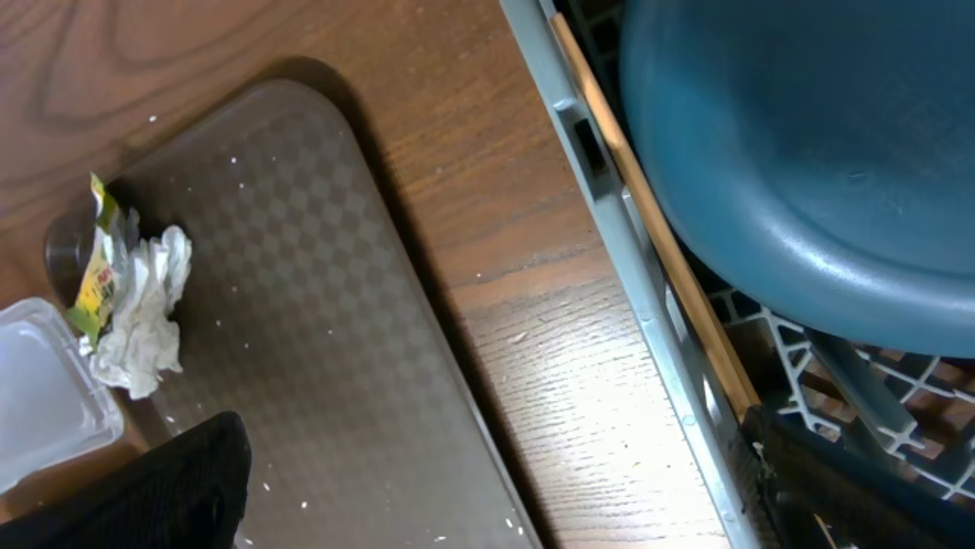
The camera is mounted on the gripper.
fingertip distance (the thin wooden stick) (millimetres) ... 137
